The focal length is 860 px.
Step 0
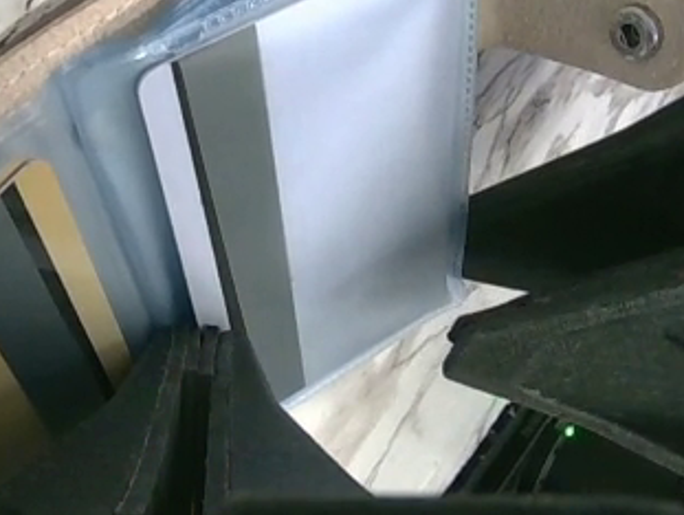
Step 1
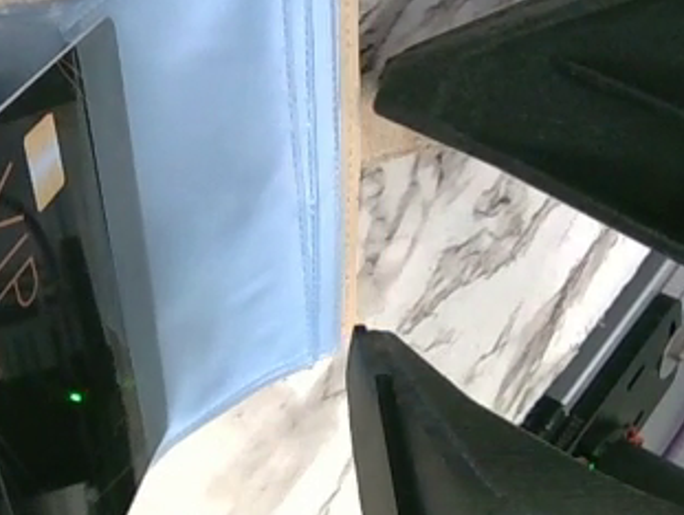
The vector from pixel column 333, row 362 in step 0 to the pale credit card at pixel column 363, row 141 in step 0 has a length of 2.0 inches.
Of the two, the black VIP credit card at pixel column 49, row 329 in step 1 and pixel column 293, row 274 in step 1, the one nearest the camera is the black VIP credit card at pixel column 49, row 329 in step 1.
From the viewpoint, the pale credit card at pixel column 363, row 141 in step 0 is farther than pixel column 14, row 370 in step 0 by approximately 1.2 inches.
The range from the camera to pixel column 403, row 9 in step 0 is 5.3 inches.
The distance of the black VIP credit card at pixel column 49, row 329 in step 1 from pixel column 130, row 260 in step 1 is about 1.0 inches.
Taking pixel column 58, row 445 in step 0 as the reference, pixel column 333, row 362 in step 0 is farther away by 3.4 inches.
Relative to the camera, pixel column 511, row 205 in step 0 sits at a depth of 6.9 inches.
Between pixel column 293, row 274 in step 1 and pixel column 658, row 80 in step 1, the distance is 3.2 inches.
